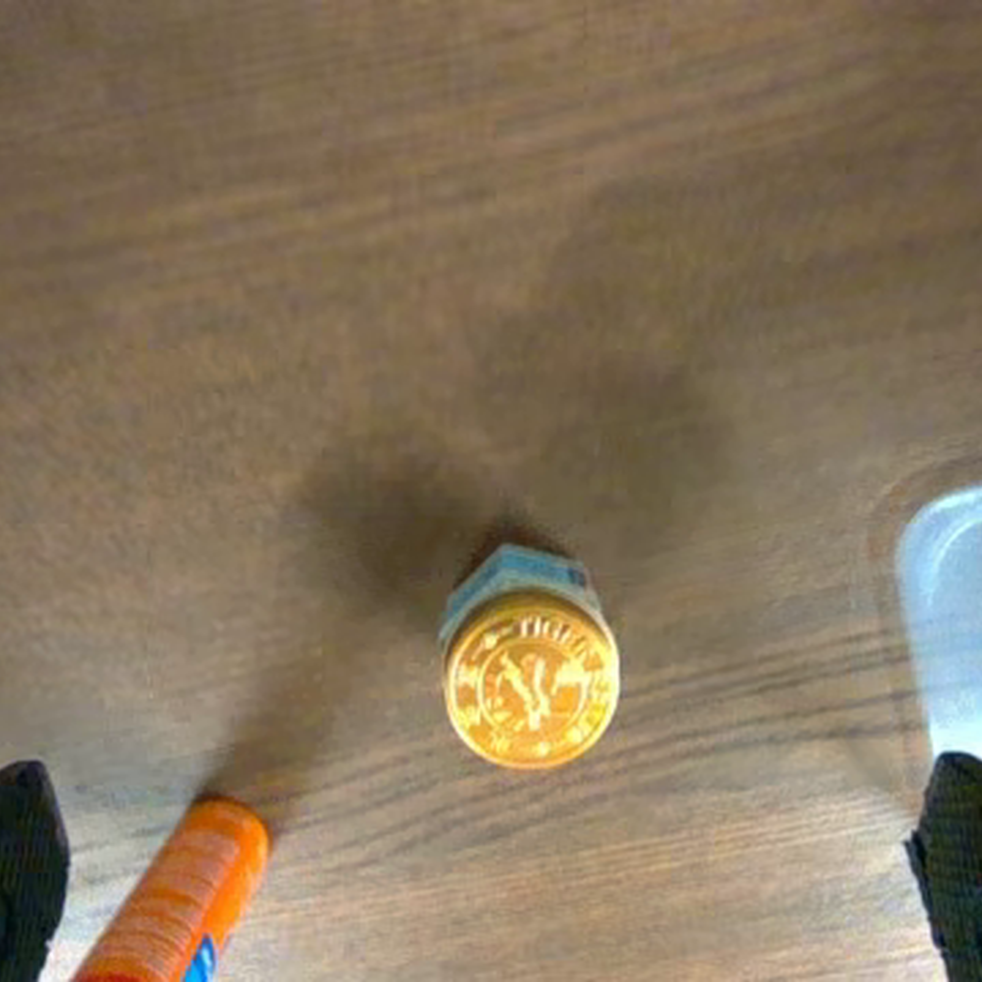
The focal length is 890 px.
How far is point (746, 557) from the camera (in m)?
0.245
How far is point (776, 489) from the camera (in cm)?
24.2
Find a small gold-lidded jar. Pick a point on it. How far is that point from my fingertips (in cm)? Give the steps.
Where the fingertips would meet: pixel (490, 806), depth ≈ 9.5 cm
Small gold-lidded jar: pixel (530, 666), depth ≈ 19.6 cm
Ahead = object depth − fingertip depth = 19.6 − 9.5 = 10.1 cm
Right of the fingertips ≈ 0.8 cm
Down from the fingertips ≈ 0.5 cm
Straight-line distance = √(ahead² + right² + down²) = √(10.1² + 0.8² + 0.5²) = 10.1 cm
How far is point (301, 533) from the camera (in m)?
0.247
